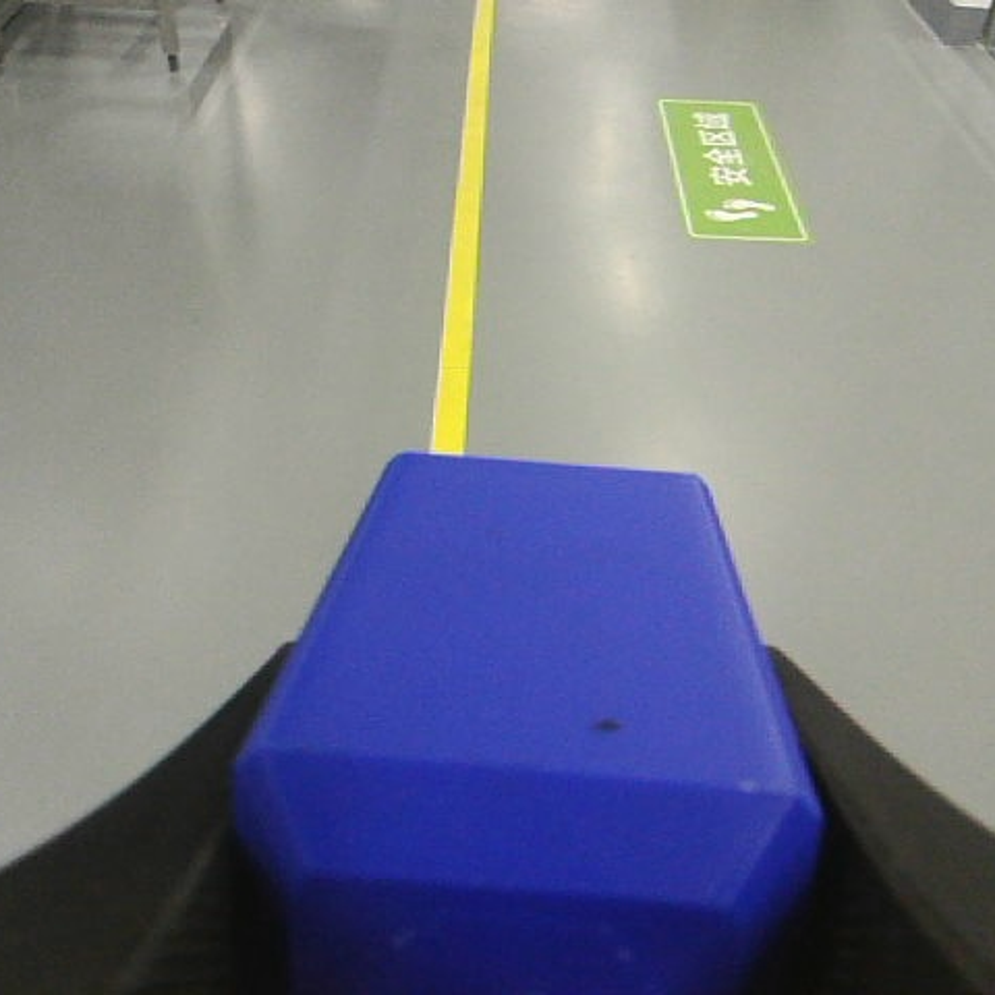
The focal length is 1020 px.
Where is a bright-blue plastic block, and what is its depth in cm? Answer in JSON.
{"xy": [523, 778], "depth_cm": 8.7}
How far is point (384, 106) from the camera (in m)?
2.719
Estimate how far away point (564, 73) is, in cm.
296.4
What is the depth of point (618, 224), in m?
2.299
